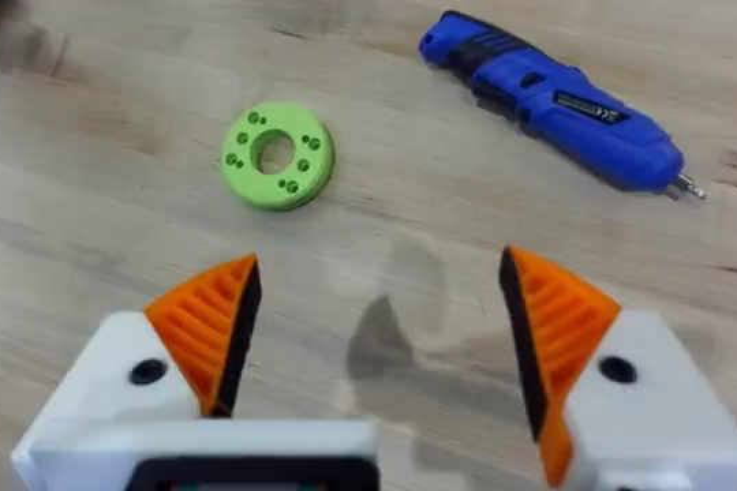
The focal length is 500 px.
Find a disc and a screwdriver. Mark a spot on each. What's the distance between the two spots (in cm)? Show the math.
Disc: at (277, 153), depth ≈ 41.7 cm
Screwdriver: at (553, 98), depth ≈ 35.2 cm
Offset in the image plane ≈ 20.8 cm
Depth offset = 41.7 - 35.2 = 6.5 cm
Distance = sqrt(offset in the image plane^2 + depth offset^2) = sqrt(20.8^2 + 6.5^2) = 21.8 cm
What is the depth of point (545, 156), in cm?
38.8
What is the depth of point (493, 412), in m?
0.36
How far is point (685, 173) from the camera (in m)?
0.37
